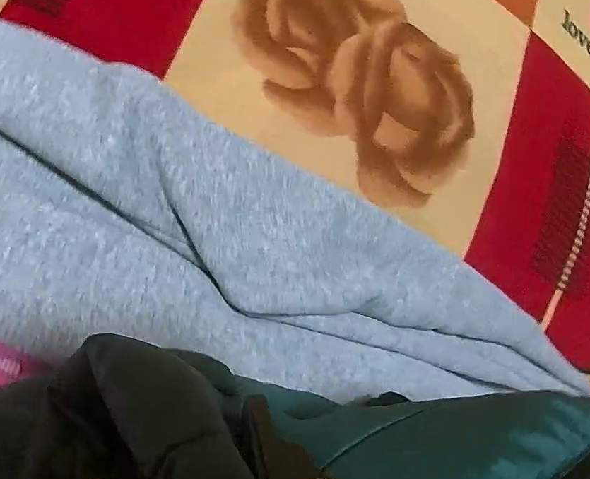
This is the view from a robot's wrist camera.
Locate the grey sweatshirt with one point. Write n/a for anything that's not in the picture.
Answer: column 107, row 213
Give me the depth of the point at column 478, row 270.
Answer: Depth: 14.1 inches.
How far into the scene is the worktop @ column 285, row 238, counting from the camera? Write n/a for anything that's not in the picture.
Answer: n/a
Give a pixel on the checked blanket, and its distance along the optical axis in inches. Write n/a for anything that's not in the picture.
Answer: column 353, row 56, 12.3 inches
